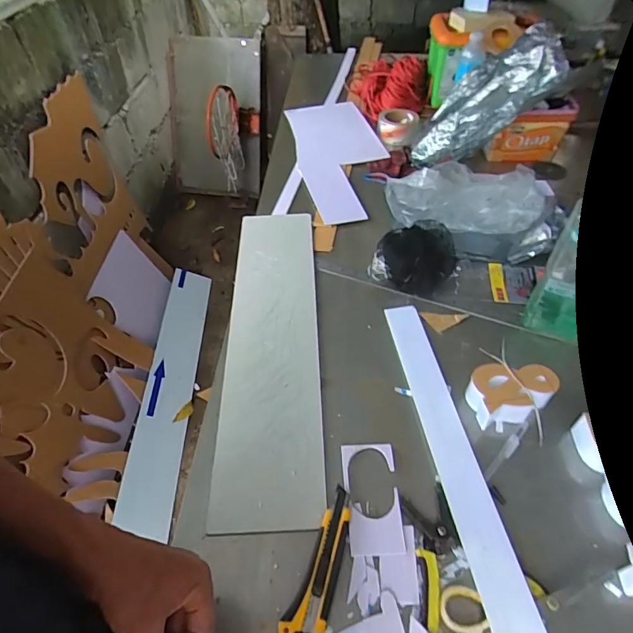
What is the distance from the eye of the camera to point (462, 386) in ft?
2.034

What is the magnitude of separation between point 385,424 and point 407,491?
0.090 m

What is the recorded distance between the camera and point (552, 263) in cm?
60.5

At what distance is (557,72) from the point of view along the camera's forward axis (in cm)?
82.9

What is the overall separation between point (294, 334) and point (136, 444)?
3.004 ft

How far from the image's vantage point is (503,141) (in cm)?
103.9

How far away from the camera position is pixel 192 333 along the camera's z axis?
1675 millimetres

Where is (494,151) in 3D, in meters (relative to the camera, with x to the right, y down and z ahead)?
(0.434, -0.402, 1.064)

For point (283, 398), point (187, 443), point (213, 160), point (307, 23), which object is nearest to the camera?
point (283, 398)

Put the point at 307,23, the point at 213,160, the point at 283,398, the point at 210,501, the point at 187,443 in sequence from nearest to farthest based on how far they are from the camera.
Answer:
the point at 210,501 < the point at 283,398 < the point at 187,443 < the point at 213,160 < the point at 307,23

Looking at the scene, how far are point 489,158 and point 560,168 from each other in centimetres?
17.2

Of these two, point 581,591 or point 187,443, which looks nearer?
point 581,591

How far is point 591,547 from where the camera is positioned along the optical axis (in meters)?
0.481

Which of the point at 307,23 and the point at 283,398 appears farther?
the point at 307,23

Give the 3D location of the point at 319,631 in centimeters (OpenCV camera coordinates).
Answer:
(0.3, 30.2, 41.9)

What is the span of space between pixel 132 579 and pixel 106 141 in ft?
5.350

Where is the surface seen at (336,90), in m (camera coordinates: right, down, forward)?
(0.066, -0.752, 1.454)

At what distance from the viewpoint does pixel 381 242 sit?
78.4 cm

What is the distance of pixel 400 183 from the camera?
78.0 cm

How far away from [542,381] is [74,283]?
129.9 centimetres

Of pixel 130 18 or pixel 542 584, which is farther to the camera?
pixel 130 18

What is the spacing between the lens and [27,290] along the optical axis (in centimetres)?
114.3

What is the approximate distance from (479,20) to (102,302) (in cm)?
137.3
